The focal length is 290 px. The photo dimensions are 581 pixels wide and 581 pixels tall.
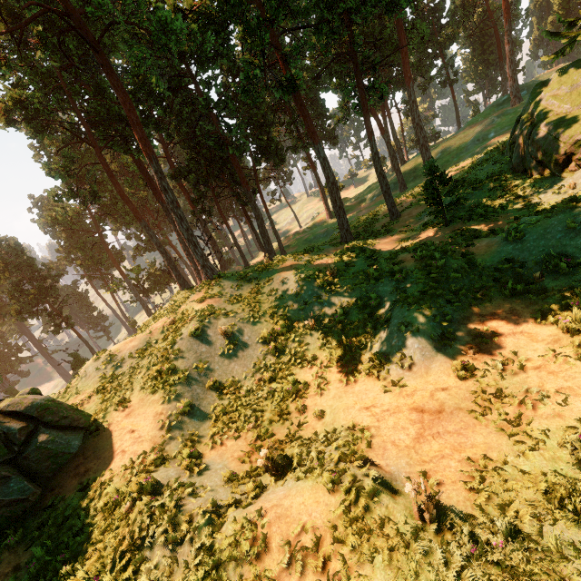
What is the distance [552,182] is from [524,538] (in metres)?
14.4

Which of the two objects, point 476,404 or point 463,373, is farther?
point 463,373

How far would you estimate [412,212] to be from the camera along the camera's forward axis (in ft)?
71.7

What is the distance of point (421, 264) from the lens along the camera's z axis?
11727 millimetres

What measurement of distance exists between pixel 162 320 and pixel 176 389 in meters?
5.57

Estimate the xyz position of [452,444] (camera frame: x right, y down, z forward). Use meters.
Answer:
(3.49, 3.31, 6.25)

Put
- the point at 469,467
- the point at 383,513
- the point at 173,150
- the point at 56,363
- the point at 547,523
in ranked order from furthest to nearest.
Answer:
the point at 56,363 > the point at 173,150 > the point at 469,467 > the point at 383,513 > the point at 547,523

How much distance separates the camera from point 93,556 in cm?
693

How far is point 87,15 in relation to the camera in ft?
78.2

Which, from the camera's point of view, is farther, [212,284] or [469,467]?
[212,284]

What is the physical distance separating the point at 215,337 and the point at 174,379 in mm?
2661

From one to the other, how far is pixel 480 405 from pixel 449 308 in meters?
3.69

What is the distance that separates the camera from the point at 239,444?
9.62 metres

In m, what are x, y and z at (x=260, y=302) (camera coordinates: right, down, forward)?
(-1.58, 0.66, 15.55)

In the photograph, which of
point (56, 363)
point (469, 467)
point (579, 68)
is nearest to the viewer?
point (469, 467)

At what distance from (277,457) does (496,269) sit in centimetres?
955

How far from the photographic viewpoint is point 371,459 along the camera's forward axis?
6.66 m

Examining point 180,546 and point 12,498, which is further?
point 12,498

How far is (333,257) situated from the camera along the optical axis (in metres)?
16.2

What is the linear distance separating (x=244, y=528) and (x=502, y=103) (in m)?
56.1

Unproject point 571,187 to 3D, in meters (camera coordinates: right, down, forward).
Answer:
(11.41, -4.18, 11.80)

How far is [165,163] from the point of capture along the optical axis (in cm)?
6488

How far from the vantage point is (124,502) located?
7.59m
